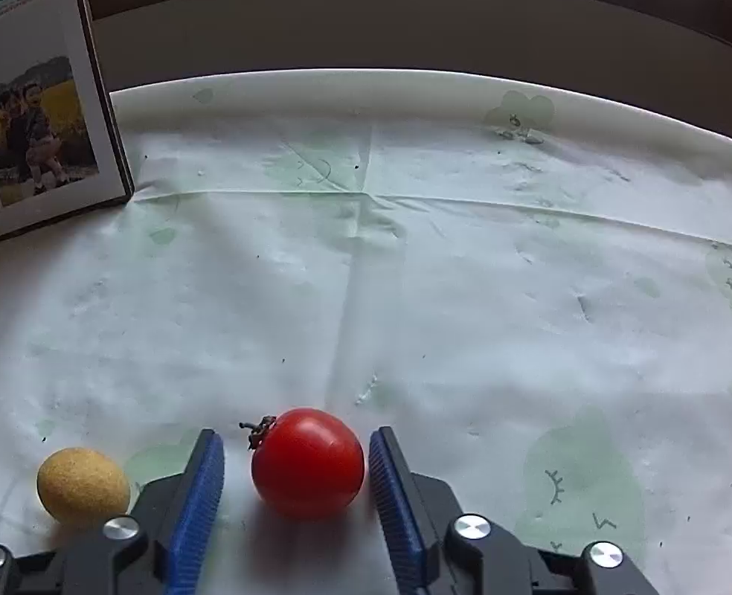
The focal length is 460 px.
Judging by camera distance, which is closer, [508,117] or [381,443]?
[381,443]

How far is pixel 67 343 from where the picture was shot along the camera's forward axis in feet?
0.50

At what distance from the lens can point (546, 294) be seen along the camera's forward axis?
166 millimetres

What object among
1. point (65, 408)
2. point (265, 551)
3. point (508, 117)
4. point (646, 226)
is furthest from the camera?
point (508, 117)

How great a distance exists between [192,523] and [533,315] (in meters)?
0.13

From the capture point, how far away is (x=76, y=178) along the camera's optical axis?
20.5cm

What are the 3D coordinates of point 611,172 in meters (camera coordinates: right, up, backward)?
(0.142, 0.071, -0.227)

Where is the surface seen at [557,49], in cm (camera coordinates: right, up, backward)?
(24.2, 29.9, -46.2)

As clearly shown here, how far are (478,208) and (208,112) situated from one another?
0.18 metres

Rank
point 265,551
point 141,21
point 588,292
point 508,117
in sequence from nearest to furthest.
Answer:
point 265,551
point 588,292
point 508,117
point 141,21

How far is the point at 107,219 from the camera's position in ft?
0.68

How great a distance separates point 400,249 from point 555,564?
13.2 cm

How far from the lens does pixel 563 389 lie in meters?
0.14

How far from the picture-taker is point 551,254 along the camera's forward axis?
0.18 metres

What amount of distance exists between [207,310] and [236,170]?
97mm

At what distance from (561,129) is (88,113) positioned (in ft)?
0.88

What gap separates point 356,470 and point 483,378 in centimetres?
5.6

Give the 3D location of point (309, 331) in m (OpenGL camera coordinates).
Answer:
(-0.019, -0.012, -0.156)

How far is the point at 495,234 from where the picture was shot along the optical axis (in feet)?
0.62

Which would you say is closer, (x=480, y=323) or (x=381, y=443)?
(x=381, y=443)

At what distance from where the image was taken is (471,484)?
4.69 inches

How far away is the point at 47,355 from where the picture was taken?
14.9 cm
